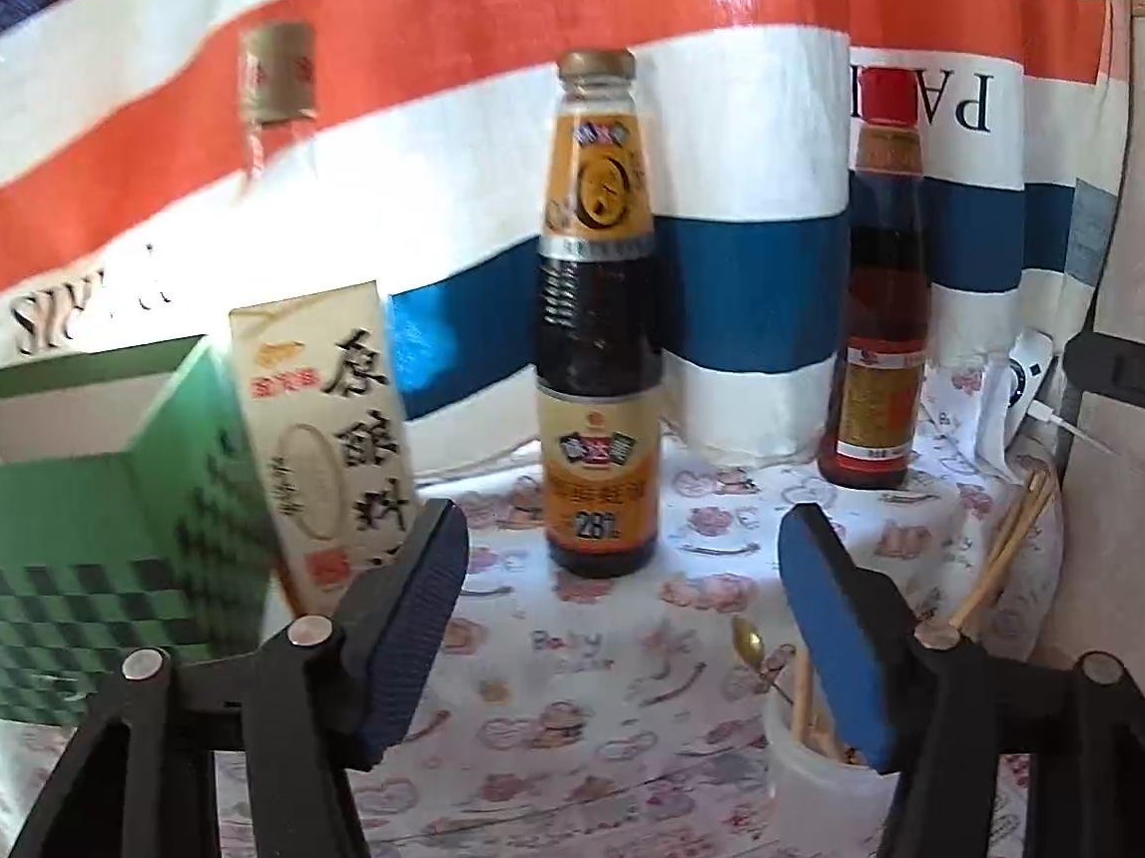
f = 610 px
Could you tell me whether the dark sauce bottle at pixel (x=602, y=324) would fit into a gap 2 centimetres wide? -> No
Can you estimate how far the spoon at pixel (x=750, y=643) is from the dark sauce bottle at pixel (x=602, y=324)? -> Approximately 16.3 centimetres.
